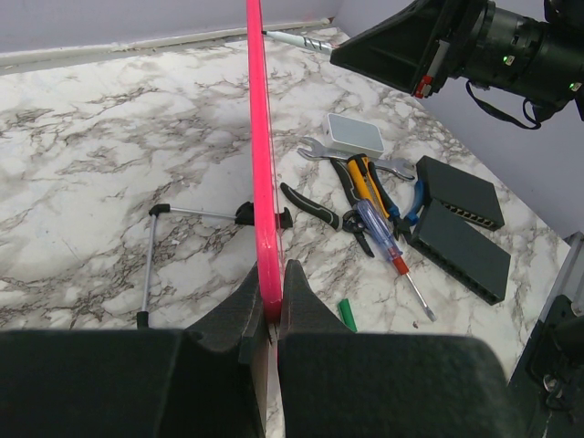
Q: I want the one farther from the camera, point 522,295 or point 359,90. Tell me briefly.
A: It would be point 359,90.
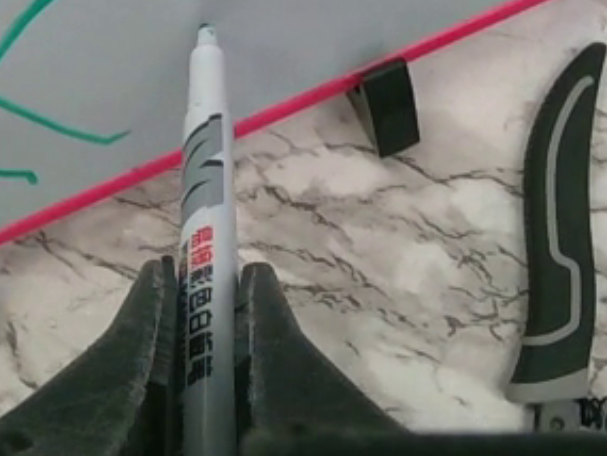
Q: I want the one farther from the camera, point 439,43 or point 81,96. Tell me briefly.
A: It would be point 439,43.
